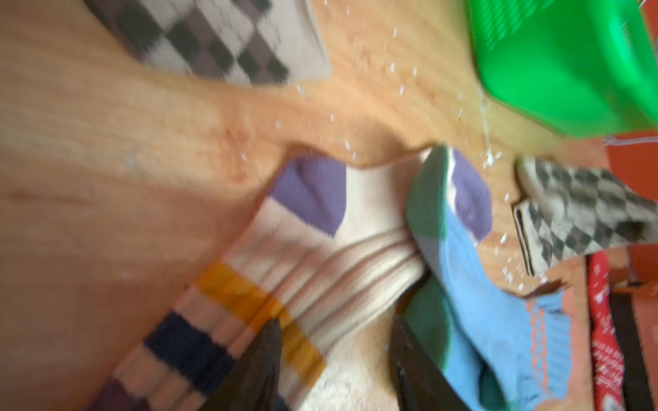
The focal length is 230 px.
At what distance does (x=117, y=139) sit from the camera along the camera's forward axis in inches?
3.43

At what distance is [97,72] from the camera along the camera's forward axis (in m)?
0.087

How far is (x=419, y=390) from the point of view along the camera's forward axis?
6.4 cm

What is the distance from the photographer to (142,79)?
0.094 m

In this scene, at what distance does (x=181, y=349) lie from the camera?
8.5 cm

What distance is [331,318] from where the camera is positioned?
11.2 cm

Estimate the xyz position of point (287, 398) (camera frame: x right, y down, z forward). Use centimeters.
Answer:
(-2.0, 8.1, 10.0)

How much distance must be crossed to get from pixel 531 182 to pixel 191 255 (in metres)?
0.330

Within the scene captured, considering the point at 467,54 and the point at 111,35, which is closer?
the point at 111,35

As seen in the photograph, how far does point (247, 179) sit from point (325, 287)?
62 millimetres

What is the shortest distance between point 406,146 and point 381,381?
0.143m

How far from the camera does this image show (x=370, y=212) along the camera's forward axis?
13.4 centimetres

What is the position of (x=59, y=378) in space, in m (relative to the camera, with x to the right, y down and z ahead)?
(-0.085, 0.052, 0.071)

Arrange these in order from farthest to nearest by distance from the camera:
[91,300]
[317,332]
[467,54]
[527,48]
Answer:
1. [467,54]
2. [527,48]
3. [317,332]
4. [91,300]

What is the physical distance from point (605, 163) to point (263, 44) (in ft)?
2.503

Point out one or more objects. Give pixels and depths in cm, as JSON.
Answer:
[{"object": "cream sock", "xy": [370, 214], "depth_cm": 13.4}]

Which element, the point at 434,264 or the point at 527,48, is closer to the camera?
the point at 434,264

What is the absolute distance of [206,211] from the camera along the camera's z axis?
9.9 cm
